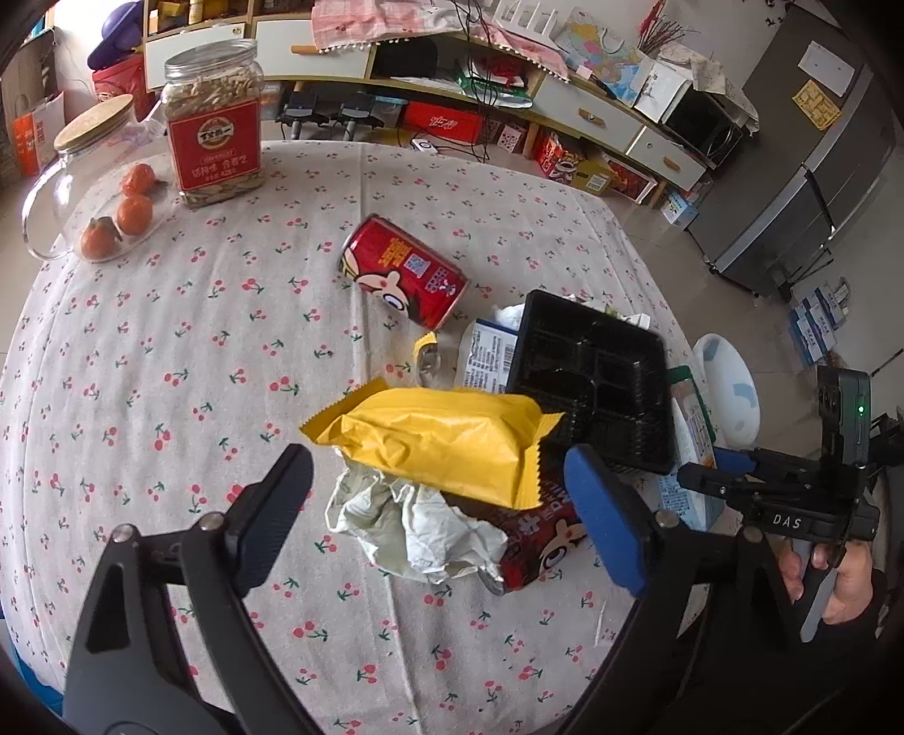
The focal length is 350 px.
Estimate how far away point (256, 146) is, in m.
0.238
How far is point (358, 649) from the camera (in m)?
0.137
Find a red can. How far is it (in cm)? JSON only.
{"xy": [390, 264], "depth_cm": 21.9}
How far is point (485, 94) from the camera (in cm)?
85.6
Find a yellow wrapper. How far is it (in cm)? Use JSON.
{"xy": [463, 442], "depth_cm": 14.1}
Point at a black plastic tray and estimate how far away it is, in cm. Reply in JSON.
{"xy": [585, 363], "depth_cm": 22.3}
